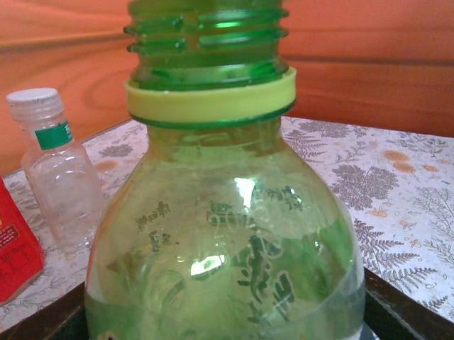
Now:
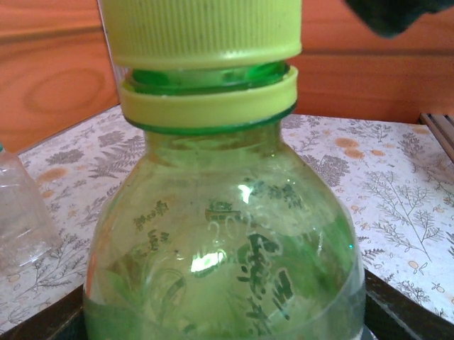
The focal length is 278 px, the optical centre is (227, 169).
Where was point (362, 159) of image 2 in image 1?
[412, 173]
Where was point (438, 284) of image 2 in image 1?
out of view
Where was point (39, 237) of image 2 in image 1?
[93, 222]
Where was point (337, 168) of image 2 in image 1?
[385, 181]
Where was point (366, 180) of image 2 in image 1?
[417, 195]
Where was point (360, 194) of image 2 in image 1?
[409, 209]
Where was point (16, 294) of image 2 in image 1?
[73, 271]
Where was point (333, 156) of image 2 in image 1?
[380, 169]
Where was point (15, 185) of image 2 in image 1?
[79, 172]
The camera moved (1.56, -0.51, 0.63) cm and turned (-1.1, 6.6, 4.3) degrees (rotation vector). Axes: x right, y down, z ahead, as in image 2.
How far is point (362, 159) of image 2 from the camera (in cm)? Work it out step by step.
Match in image 1: (412, 173)
Lens distortion: small
With the camera's turn undone = (412, 173) rotated by (1.1, -6.6, -4.3) degrees = (369, 156)
Parallax in x = 369 - 362 = 7 px, too small to triangulate
Estimated depth ≈ 43.2 cm
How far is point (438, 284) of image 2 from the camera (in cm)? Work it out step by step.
Match in image 1: out of view, so can't triangulate
Estimated depth ≈ 24.0 cm
